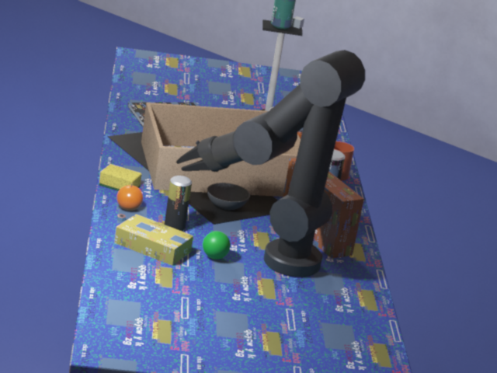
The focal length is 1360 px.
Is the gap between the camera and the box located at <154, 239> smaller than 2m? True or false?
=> false
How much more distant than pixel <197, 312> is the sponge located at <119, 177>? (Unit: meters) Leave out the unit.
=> 0.48
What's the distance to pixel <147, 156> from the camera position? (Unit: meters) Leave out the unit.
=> 3.68
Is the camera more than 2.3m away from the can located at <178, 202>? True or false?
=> true
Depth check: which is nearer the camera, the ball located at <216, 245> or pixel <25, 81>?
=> ball located at <216, 245>
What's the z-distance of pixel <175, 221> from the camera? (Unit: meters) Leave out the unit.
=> 3.32
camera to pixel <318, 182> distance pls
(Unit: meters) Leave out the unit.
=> 3.14
